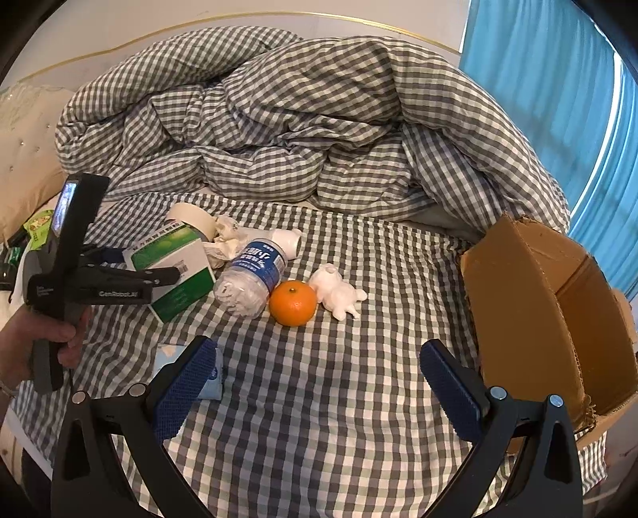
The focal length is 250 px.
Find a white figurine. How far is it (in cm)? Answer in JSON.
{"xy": [337, 293], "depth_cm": 29.6}
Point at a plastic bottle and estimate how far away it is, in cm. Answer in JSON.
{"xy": [255, 274], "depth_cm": 26.6}
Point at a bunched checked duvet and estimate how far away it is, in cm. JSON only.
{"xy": [299, 119], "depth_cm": 37.4}
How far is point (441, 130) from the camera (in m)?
0.315
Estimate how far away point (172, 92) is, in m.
0.350
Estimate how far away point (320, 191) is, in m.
0.457
